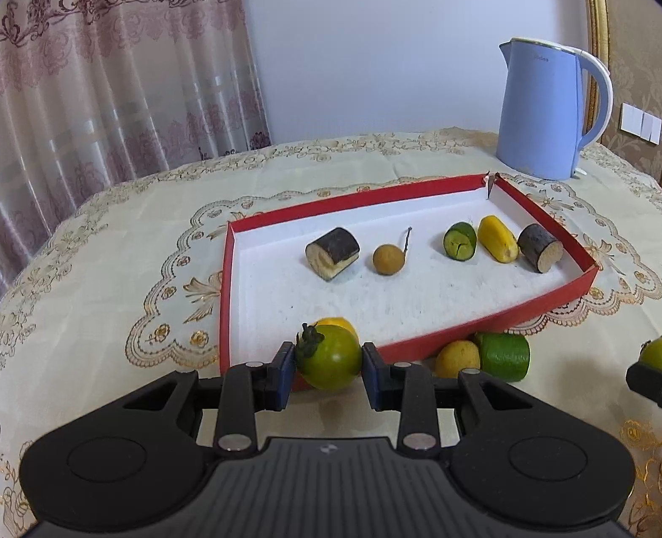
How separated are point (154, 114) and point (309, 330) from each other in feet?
3.248

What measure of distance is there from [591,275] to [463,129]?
1.720 ft

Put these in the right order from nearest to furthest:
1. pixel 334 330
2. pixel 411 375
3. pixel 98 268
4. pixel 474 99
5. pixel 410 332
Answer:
pixel 411 375 < pixel 334 330 < pixel 410 332 < pixel 98 268 < pixel 474 99

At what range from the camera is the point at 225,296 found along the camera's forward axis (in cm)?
23.5

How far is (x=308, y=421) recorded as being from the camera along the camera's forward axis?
0.182 meters

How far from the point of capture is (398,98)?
1.079m

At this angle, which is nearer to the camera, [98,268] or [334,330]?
[334,330]

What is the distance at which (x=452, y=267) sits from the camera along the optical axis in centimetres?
27.7

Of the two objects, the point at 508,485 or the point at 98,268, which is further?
the point at 98,268

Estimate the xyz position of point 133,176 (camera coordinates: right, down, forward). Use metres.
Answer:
(-0.633, -0.299, 0.841)

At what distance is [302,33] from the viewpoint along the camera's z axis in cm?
97.7

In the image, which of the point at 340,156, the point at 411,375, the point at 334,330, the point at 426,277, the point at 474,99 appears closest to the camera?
the point at 411,375

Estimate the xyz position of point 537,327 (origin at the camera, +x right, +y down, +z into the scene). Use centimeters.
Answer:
(16.8, 4.7, 21.3)

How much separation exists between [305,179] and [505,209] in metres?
0.286

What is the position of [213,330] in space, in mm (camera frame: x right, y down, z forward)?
(-99, 51, 249)

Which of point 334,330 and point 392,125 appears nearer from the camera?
point 334,330

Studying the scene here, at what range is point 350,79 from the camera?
1.069 metres

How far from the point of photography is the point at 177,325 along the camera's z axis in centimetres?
25.7

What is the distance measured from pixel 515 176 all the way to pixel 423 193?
0.203 meters

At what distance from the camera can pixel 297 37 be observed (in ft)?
3.251

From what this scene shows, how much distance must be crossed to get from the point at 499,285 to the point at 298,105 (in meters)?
1.197

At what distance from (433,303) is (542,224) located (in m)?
0.164

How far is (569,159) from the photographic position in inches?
15.60
